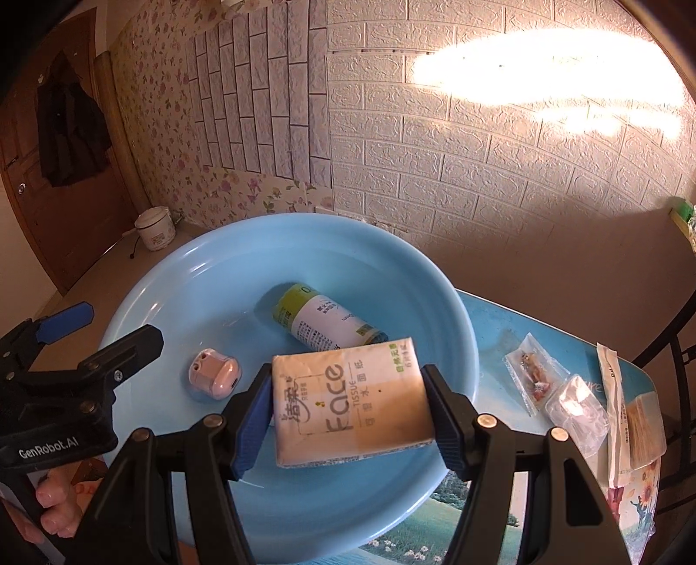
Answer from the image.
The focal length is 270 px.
Which is more close to camera, the table located at (x=491, y=321) or the basin located at (x=143, y=286)? The basin
Report the point-to-point distance between the table located at (x=491, y=321) and the surface at (x=470, y=337). Roughly is fine. 157 mm
Which is more close to camera, the surface at (x=390, y=441) or the surface at (x=135, y=410)? The surface at (x=390, y=441)
